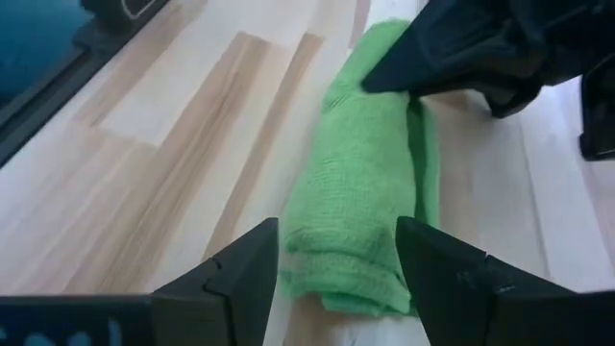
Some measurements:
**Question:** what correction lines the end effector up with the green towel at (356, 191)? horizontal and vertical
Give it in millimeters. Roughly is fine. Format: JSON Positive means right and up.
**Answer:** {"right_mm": 9, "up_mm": 1}

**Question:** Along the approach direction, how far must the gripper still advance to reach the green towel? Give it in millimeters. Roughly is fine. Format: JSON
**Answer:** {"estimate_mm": 28}

